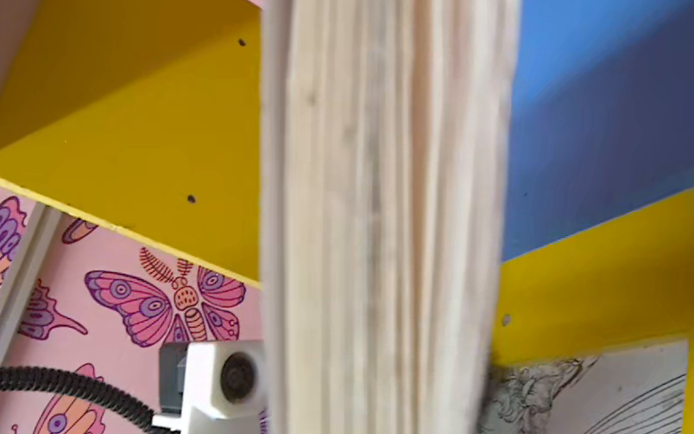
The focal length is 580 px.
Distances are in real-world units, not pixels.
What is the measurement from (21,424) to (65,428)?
46 millimetres

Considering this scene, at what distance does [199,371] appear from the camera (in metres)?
0.238

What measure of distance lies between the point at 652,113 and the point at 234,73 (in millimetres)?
308

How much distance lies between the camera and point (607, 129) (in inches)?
10.01

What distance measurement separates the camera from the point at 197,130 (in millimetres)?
429

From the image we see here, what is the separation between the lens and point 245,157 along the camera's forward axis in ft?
1.443

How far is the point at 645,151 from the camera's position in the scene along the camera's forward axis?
23.0cm

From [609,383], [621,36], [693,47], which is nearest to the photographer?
[693,47]

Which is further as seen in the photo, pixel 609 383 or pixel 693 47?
pixel 609 383

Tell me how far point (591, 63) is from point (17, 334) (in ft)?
2.219

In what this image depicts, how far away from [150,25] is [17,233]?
1.344 feet

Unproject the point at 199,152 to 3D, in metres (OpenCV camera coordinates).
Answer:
(-0.103, -0.039, 0.425)

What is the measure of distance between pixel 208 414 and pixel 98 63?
0.268 metres

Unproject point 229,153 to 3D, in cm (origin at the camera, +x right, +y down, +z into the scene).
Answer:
(-8.4, -4.0, 43.4)

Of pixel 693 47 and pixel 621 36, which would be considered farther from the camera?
pixel 621 36

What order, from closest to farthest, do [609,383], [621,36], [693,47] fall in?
[693,47] < [621,36] < [609,383]

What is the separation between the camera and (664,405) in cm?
32.9

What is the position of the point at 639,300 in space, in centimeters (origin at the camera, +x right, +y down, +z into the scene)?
(18.6, 5.1, 36.2)

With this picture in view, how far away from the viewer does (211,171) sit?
42.4 centimetres

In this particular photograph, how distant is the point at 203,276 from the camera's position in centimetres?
80.3

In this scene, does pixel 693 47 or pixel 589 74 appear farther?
pixel 589 74

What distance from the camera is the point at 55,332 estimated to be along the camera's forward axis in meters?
0.709

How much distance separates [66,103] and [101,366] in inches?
16.77
